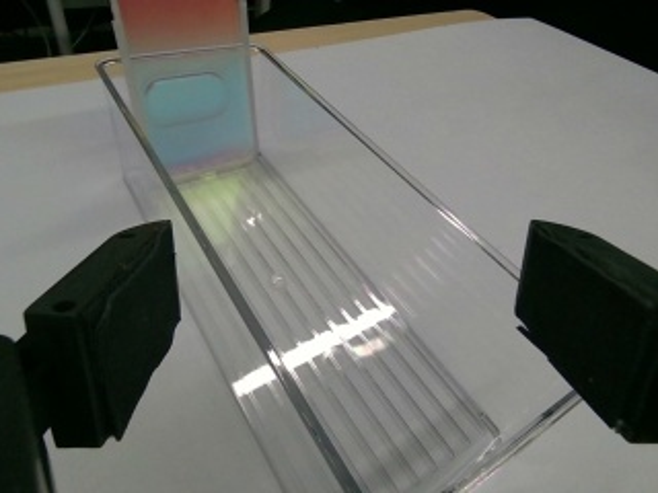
**Question:** distance from camera to the surface at <79, 83>? A rough figure will do.
**Answer:** 35 centimeters

**Question:** Would you say the surface at <381, 50> or the surface at <42, 356> is farther from the camera?
**Answer:** the surface at <381, 50>

**Question:** At what distance from the camera does the surface at <221, 424> appear? A rough figure will do.
**Answer:** 18 centimeters

**Question:** The surface at <338, 282> — depth? A rough figure will do.
**Answer:** 25 centimeters

**Question:** Along the viewing direction, how far away is the surface at <245, 38>? A rough figure will do.
**Answer:** 27 centimeters

**Question:** How much distance separates the camera from the surface at <576, 144>? A rough figure will do.
**Answer:** 40 centimeters

